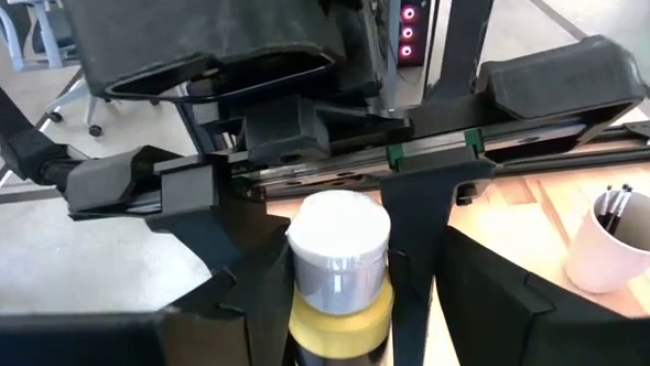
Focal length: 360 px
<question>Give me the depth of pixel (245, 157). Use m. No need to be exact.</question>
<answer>0.12 metres</answer>
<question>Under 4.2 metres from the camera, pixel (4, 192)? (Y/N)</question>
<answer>Y</answer>
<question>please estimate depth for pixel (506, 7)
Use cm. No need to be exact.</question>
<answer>287 centimetres</answer>
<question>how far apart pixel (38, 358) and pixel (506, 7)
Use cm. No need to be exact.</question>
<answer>353 centimetres</answer>
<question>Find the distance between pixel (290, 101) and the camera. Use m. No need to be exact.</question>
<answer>0.10 metres</answer>
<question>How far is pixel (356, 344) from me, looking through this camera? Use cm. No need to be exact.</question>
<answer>10 centimetres</answer>
